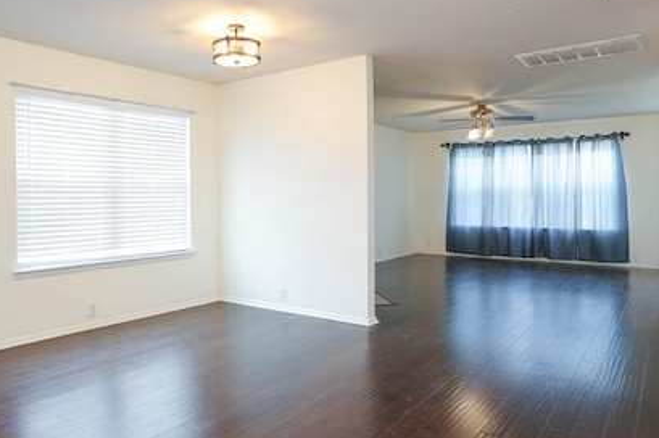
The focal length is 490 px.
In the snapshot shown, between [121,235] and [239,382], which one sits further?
[121,235]

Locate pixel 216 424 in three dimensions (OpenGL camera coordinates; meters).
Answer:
(-0.66, -1.19, -2.82)

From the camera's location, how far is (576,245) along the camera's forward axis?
9295 millimetres

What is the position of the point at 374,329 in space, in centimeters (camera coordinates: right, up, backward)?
(43, -109, -488)

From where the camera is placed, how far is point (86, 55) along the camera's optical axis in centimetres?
469

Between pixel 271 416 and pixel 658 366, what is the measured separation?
294 centimetres

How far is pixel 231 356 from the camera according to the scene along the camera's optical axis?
4.02m

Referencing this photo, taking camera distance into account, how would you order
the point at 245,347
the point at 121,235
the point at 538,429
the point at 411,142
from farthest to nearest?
the point at 411,142, the point at 121,235, the point at 245,347, the point at 538,429

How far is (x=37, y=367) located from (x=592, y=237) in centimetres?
888

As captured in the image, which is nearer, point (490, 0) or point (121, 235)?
point (490, 0)

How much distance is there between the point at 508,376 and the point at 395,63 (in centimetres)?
323

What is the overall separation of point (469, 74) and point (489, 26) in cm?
163

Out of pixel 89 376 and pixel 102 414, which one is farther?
pixel 89 376

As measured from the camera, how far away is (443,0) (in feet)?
11.6

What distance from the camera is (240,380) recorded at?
3493 millimetres

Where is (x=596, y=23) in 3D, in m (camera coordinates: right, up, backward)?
(2.17, 1.60, -4.14)

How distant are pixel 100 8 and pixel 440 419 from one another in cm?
363

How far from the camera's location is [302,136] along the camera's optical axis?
17.6ft

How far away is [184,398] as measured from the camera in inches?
125

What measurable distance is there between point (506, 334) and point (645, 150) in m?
6.00

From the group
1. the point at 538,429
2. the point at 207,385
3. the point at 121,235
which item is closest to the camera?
the point at 538,429

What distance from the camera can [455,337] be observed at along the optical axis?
4.62 metres

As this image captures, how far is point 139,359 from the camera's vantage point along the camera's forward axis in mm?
3899
